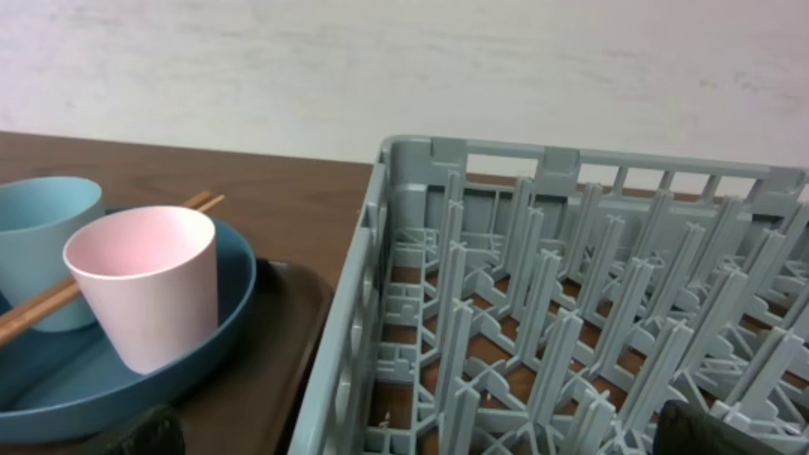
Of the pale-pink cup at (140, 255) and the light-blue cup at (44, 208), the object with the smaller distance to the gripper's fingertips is the pale-pink cup.
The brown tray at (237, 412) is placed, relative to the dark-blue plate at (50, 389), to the right in this shot.
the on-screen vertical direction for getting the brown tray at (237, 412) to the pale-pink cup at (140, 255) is up
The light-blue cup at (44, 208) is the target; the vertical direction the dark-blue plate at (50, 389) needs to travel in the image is up.
